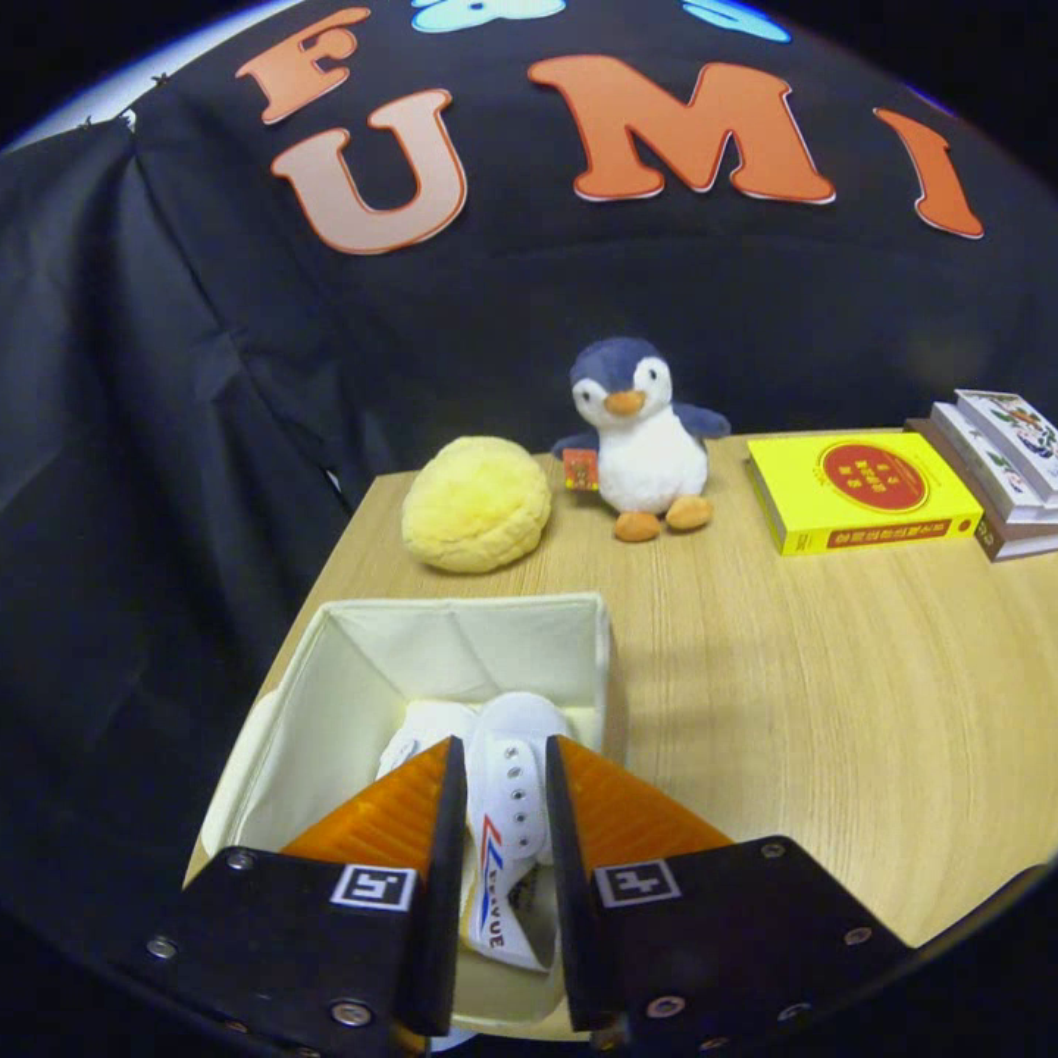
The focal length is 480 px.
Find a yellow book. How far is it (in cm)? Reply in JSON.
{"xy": [861, 490], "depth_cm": 40.1}
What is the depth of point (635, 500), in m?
0.468
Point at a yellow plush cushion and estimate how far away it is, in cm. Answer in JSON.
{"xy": [476, 503], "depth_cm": 45.1}
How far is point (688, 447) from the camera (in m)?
0.444
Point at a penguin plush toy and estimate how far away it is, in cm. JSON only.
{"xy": [642, 438], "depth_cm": 44.1}
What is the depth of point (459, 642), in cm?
29.7
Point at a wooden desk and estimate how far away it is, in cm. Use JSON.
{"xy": [866, 706], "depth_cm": 27.9}
